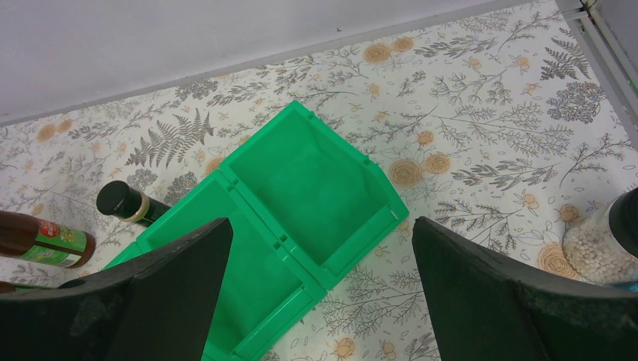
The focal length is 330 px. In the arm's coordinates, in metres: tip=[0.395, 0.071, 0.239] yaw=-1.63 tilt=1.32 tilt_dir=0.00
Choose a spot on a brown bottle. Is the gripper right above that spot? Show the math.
Brown bottle: pixel (36, 241)
Where the gripper would land: (374, 289)
Error right in the image: about -0.393 m
Error up in the image: about 0.059 m
Image right, in the arm's axes = (cos(yaw), sin(yaw)) = (cos(-1.63), sin(-1.63)) = (-0.059, -0.998)
Image up, in the arm's axes = (-sin(yaw), cos(yaw)) = (0.998, -0.059)
Move = error right * image right + error up * image up = -0.393 * (-0.059, -0.998) + 0.059 * (0.998, -0.059) = (0.082, 0.389) m
New position = tip + move = (0.395, 0.071) + (0.082, 0.389) = (0.477, 0.460) m
Length of the move = sqrt(0.082^2 + 0.389^2) = 0.398 m
Lined up (within 0.02 m)? 0.398 >= 0.02, so no
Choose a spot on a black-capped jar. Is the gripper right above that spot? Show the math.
Black-capped jar: pixel (123, 202)
Where the gripper would land: (374, 289)
Error right in the image: about -0.257 m
Error up in the image: about 0.087 m
Image right, in the arm's axes = (cos(yaw), sin(yaw)) = (cos(-1.63), sin(-1.63)) = (-0.059, -0.998)
Image up, in the arm's axes = (-sin(yaw), cos(yaw)) = (0.998, -0.059)
Move = error right * image right + error up * image up = -0.257 * (-0.059, -0.998) + 0.087 * (0.998, -0.059) = (0.102, 0.251) m
New position = tip + move = (0.395, 0.071) + (0.102, 0.251) = (0.497, 0.322) m
Length of the move = sqrt(0.102^2 + 0.251^2) = 0.271 m
Lined up (within 0.02 m)? 0.271 >= 0.02, so no
